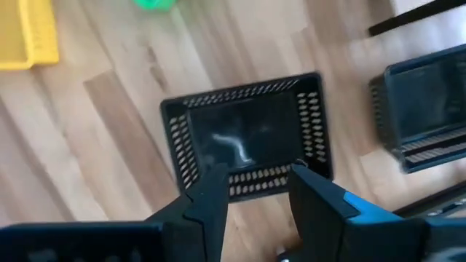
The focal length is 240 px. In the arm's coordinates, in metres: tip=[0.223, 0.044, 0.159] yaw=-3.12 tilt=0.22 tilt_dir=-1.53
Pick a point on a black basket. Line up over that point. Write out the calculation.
Black basket: at (247, 138)
Spot straight below the gripper: (246, 127)
Gap right in the image ≈ 0.002 m
Gap up in the image ≈ -0.013 m
Image right, in the arm's axes = (cos(yaw), sin(yaw)) = (cos(-3.12), sin(-3.12)) = (-1.000, -0.022)
Image up, in the arm's axes = (-sin(yaw), cos(yaw)) = (0.022, -1.000)
Move = gap right × image right + gap up × image up = 0.002 × (-1.000, -0.022) + (-0.013) × (0.022, -1.000) = (-0.002, 0.013) m
Target = tip + move = (0.223, 0.044) + (-0.002, 0.013) = (0.221, 0.057) m
Length of the move = √((-0.002)² + 0.013²) = 0.013 m
Lined up already (within 0.02 m)? 0.013 < 0.02, so yes
